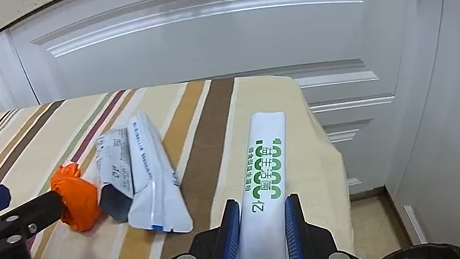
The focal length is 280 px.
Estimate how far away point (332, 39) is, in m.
0.47
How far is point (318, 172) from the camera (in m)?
0.21
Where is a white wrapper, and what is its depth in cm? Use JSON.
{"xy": [261, 255], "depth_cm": 11.1}
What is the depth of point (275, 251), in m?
0.11
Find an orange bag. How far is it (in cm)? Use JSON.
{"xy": [78, 195], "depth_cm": 16.3}
